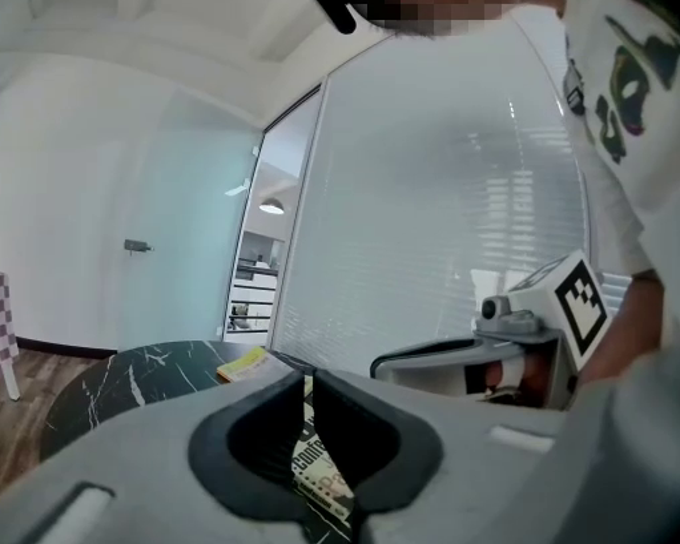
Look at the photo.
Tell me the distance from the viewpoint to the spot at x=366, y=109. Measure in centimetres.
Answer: About 78.1 centimetres from the camera.
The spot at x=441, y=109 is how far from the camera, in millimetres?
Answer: Maybe 559 millimetres.
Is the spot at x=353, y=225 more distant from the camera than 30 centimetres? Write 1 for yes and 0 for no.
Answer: 1
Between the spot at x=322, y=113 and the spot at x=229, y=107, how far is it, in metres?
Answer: I'd say 1.196 metres.
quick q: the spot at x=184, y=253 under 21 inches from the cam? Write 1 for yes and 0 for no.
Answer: 0
